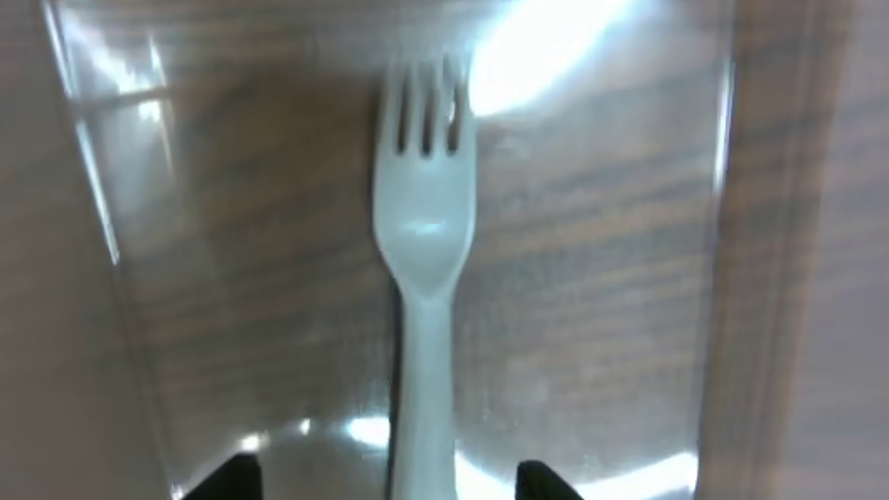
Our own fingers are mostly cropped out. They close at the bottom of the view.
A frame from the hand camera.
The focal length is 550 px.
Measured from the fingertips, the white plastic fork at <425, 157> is 7.9 cm away.
